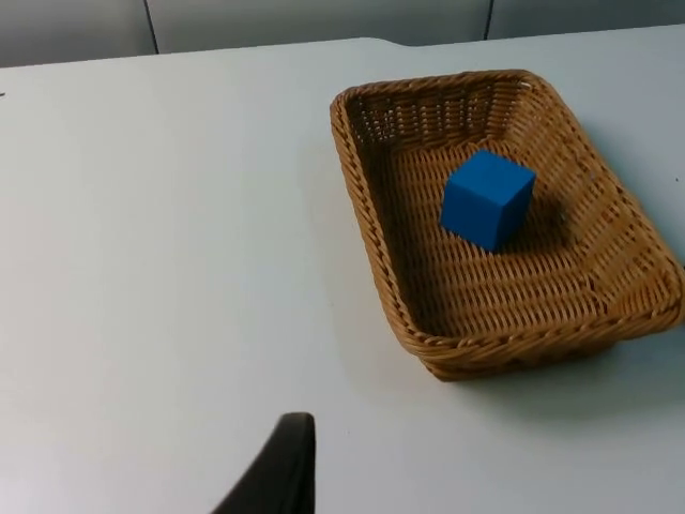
Let me know the depth of the spot at column 249, row 138. Measure in millimeters. Answer in JSON.
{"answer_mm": 653}
Depth to the spot at column 622, row 497, please. Measure in millimeters. Answer in JSON.
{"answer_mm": 407}
If I'm looking through this camera, how far away is the spot at column 563, row 42 in millimeters? Answer in JSON.
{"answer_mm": 766}
Estimate how far from the lens the spot at column 577, row 481 is. Measure in millimeters. Answer in JSON.
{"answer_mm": 415}
does the spot at column 66, row 267 sit closer to the lens than the spot at column 140, row 109 does
Answer in JSON.
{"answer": true}
what is distance between the spot at column 563, row 42 and the spot at column 622, row 497
Measure in millimeters. Answer in JSON.
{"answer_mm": 545}
